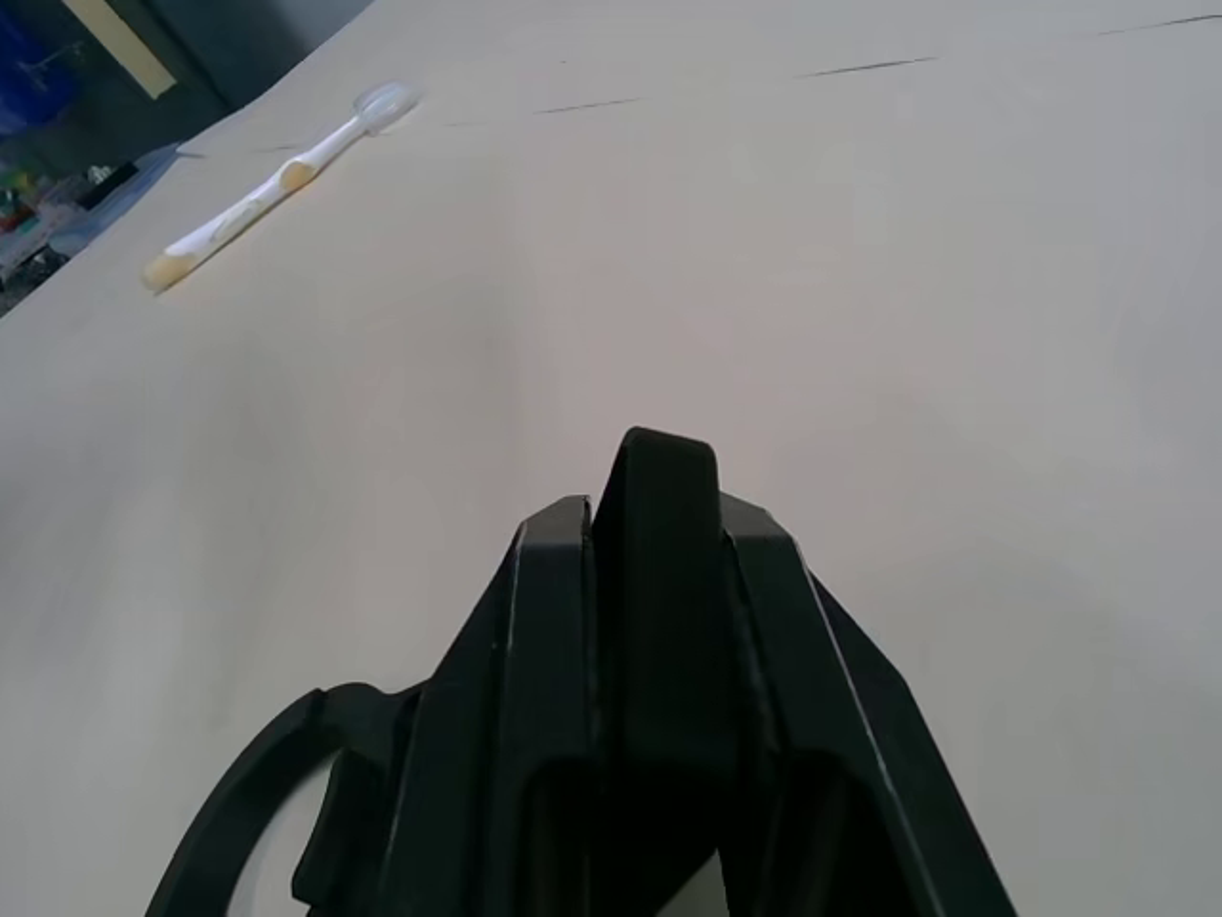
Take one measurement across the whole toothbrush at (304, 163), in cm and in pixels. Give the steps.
Real size ≈ 19.3 cm
Opposite edges: (146, 281), (407, 87)
Size in pixels = √((407 - 146)² + (281 - 87)²) = 325 px
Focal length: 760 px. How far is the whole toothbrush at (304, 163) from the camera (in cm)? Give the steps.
Depth = focal length · real size / size in pixels = 760 · 19.3 / 325 = 45.1 cm
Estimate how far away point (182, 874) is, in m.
0.129
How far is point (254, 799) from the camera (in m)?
0.134
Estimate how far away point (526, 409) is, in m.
0.202
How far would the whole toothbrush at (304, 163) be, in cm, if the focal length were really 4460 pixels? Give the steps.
Depth = focal length · real size / size in pixels = 4460 · 19.3 / 325 = 264.9 cm
